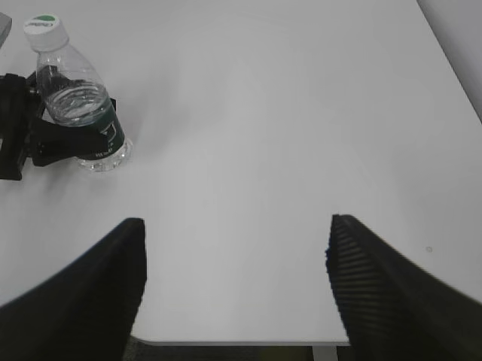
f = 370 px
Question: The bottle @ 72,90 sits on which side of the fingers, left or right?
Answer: left

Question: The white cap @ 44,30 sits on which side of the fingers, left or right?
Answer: left

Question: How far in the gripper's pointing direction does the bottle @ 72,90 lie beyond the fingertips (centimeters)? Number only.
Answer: 25.8

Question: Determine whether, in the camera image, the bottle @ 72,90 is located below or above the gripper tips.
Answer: above

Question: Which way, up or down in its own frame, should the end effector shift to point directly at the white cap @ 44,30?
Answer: up

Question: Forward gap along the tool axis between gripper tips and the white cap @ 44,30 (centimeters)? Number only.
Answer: 23.6

